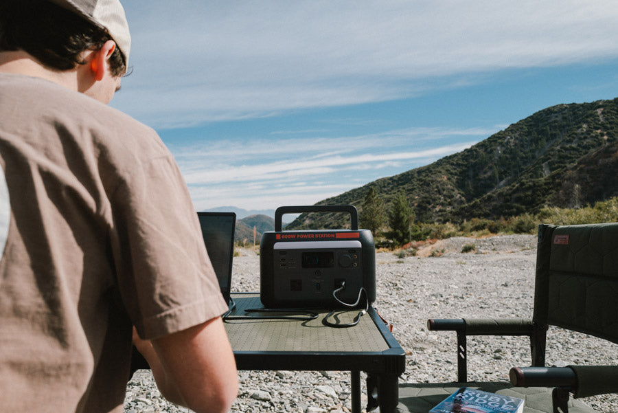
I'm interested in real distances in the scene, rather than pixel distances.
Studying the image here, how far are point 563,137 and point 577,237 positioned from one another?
59937 mm

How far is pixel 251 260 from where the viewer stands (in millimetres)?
13555

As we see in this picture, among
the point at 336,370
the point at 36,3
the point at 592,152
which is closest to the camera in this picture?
the point at 36,3

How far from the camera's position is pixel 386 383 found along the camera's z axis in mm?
1188

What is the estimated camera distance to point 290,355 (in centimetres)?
121

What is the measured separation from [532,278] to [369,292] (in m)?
8.37

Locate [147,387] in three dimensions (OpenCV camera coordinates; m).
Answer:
(-1.20, 1.35, 3.20)

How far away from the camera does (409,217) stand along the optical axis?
27.3 m

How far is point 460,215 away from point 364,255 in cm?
4223

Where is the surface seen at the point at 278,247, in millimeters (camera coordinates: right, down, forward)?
(-125, 165, 1753)

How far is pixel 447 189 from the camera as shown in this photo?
51500 mm

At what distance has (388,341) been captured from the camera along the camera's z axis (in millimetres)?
1284

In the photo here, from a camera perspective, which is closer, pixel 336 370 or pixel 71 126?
pixel 71 126

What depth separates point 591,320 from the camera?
2.03 metres

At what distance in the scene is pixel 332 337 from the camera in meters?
1.36

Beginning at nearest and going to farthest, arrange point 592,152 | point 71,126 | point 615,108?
point 71,126
point 592,152
point 615,108

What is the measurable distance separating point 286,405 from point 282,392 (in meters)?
0.22

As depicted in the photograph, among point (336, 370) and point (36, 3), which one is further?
point (336, 370)

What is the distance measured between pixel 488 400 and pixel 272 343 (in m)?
1.02

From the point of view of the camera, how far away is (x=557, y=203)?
33844 millimetres

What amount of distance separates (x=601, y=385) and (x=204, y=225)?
4.97 ft

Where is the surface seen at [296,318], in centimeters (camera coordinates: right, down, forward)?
(-5, 41, 159)

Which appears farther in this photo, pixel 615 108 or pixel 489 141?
pixel 489 141
